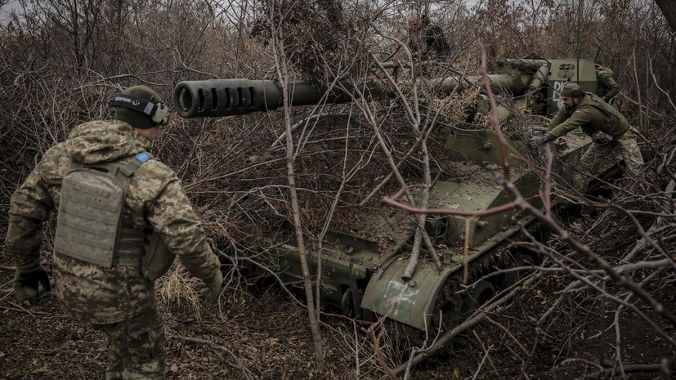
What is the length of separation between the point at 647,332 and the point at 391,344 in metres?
1.92

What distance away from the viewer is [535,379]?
3.85 m

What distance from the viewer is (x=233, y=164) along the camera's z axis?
5.10 meters

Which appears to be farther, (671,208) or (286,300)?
(286,300)

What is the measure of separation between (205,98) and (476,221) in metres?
2.56

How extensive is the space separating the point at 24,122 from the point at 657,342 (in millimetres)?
7154

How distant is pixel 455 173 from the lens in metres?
5.39

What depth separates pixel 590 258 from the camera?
143 centimetres

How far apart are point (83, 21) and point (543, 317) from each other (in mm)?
10148

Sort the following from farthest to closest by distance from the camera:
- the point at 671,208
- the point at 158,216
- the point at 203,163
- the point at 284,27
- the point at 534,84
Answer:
1. the point at 534,84
2. the point at 203,163
3. the point at 284,27
4. the point at 671,208
5. the point at 158,216

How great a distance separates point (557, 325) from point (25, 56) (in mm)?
9487

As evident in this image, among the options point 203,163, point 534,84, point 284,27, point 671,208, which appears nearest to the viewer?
point 671,208

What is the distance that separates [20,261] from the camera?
9.78 ft

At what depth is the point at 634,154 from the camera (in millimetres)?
6207

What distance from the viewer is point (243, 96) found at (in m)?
3.56

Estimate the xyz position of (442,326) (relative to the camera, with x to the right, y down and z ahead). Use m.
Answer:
(0.86, 1.12, 4.24)

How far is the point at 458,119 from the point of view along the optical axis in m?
5.35

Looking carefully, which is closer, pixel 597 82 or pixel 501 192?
pixel 501 192

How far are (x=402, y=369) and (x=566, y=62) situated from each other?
589 centimetres

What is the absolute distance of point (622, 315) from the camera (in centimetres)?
425

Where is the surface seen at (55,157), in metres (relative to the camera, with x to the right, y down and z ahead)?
(-1.53, -0.18, 2.81)

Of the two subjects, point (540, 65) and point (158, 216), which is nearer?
point (158, 216)

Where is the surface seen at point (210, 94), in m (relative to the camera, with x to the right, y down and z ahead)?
(-0.80, -0.60, 3.26)
